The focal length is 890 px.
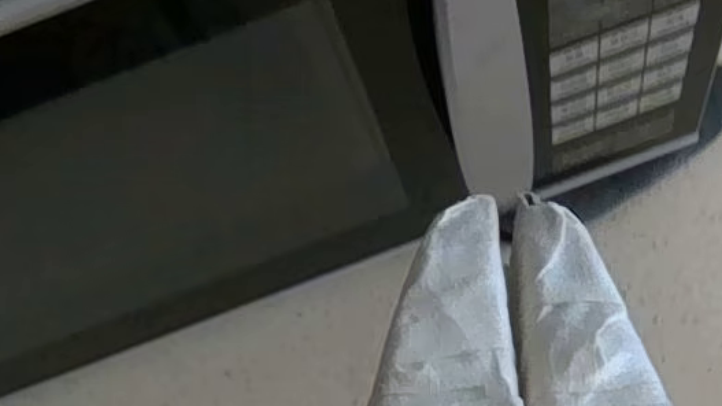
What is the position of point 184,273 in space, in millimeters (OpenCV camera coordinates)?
(-87, 35, 439)

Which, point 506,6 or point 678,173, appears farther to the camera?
point 678,173

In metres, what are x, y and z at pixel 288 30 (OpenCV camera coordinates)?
(-0.025, -0.058, 0.311)

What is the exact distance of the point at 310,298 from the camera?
0.500 m

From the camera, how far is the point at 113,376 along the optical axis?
506 millimetres

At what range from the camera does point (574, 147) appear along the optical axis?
0.436 meters

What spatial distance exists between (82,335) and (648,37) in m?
0.311

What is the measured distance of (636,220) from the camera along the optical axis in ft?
1.598

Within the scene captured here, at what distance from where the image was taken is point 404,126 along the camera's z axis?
1.258ft

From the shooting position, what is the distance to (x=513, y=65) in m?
0.346

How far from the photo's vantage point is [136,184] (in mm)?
365

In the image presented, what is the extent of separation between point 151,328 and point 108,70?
209 mm

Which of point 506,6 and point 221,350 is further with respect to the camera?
point 221,350

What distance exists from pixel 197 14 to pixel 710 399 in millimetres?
321

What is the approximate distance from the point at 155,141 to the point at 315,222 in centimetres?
11.2

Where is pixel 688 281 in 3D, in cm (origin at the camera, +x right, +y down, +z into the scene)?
(17.8, 4.3, 46.7)

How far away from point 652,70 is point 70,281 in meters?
0.282

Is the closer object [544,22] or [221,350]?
[544,22]

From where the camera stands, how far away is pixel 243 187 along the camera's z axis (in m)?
0.390

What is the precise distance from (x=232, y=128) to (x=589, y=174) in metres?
0.208

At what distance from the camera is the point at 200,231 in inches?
16.23
